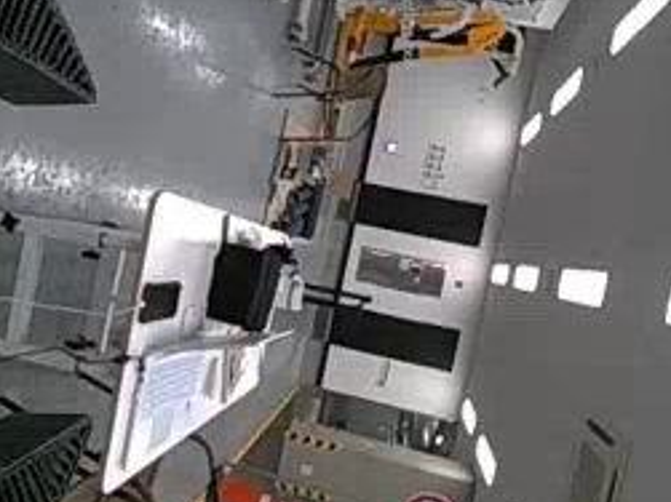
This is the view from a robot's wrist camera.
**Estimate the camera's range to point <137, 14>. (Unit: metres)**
It's about 2.147 metres away.

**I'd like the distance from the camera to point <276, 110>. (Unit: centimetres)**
428.3 centimetres, roughly.

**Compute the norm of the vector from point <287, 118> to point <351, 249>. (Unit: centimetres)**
560.6 centimetres

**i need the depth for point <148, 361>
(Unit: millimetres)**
The camera is 1130 millimetres from point <148, 361>.

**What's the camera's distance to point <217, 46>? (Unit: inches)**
116.9 inches, roughly.

